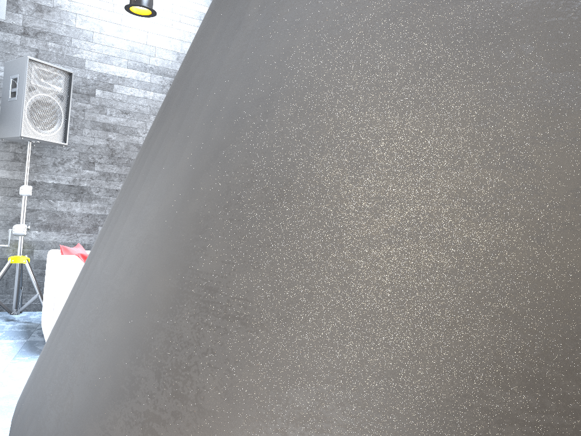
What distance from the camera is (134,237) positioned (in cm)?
30

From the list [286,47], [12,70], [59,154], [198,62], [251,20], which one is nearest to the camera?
[286,47]

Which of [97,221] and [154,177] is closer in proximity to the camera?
[154,177]

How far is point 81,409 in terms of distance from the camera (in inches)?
9.9

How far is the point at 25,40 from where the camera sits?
4.82m

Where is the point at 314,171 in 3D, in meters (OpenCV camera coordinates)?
(0.01, -0.02, 0.21)

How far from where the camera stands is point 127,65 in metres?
5.28

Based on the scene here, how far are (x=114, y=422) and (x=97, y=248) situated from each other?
168 millimetres

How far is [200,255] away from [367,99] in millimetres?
103

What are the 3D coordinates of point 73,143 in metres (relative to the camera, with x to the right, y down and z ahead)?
(-2.18, -0.73, 5.05)

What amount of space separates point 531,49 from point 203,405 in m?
0.18

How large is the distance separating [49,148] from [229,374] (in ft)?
17.6

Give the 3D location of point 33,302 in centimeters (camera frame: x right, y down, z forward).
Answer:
(-251, 84, 493)

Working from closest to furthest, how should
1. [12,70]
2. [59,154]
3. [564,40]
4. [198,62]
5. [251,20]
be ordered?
1. [564,40]
2. [251,20]
3. [198,62]
4. [12,70]
5. [59,154]

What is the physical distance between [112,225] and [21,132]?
4465 mm

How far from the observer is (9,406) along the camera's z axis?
8.68ft

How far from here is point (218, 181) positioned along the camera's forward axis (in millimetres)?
251

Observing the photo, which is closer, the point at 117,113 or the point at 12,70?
the point at 12,70

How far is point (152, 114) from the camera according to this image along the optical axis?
5423 mm

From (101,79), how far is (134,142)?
706mm

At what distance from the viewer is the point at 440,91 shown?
0.62 feet

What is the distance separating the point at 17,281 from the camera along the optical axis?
176 inches

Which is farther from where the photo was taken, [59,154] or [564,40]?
[59,154]
